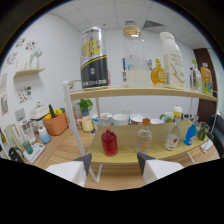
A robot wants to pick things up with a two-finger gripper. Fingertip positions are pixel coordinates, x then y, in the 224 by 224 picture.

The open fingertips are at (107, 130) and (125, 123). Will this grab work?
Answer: No

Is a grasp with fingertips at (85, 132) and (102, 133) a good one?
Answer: No

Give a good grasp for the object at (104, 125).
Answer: [[97, 135], [120, 131]]

